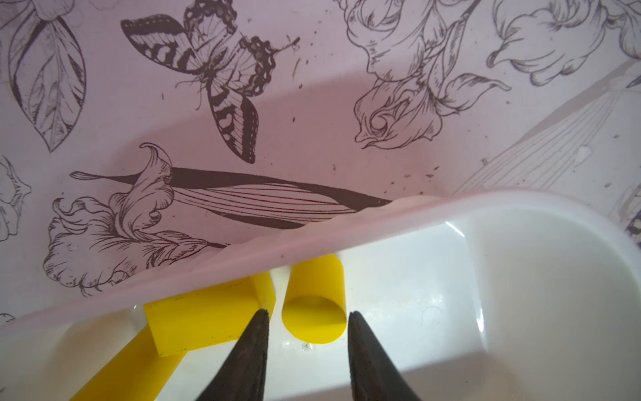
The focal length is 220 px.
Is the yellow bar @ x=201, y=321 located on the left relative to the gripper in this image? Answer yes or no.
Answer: Yes.
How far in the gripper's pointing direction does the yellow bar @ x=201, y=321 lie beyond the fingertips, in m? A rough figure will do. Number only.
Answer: 0.01
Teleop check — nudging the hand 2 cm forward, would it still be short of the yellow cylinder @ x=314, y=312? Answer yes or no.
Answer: No.
